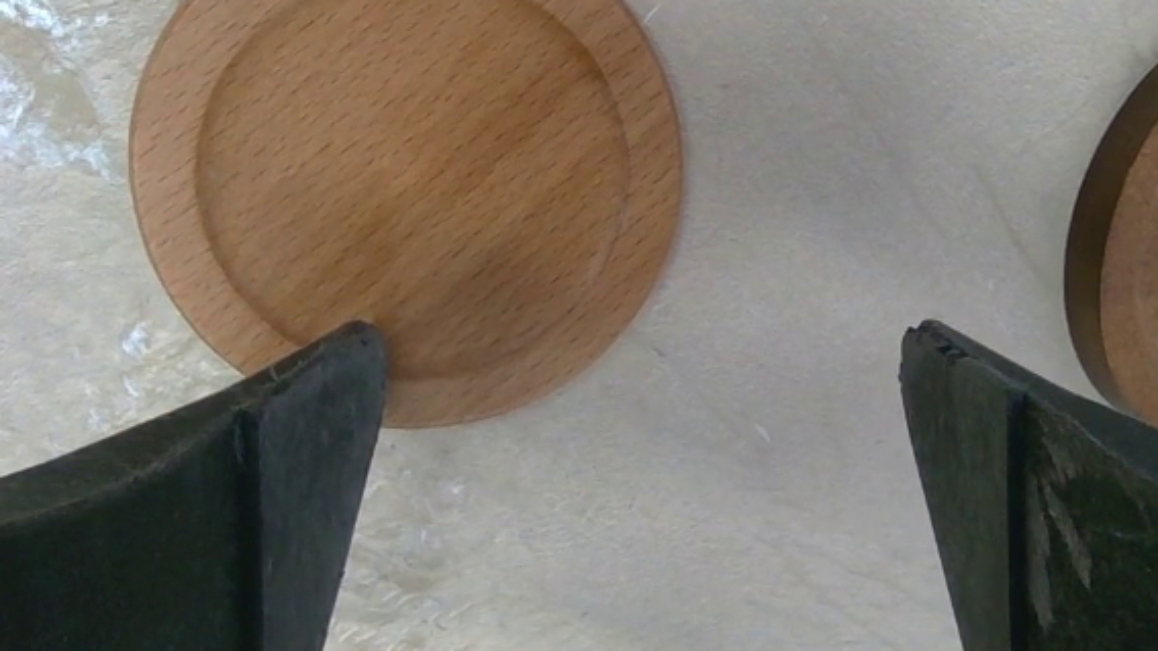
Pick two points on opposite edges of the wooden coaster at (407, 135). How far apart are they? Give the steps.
True size ~ 9.2 cm
Edges: (149, 60), (667, 254)
Size in pixels = sqrt((667 - 149)**2 + (254 - 60)**2) = 553 px
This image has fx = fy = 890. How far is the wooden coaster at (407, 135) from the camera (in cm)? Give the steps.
Depth = focal length * true size / size in pixels = 890 * 9.2 / 553 = 14.8 cm
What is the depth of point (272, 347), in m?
0.15
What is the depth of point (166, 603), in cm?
8.3
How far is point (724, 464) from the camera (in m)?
0.19
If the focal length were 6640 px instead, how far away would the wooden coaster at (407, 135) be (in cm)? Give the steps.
Depth = focal length * true size / size in pixels = 6640 * 9.2 / 553 = 110.5 cm
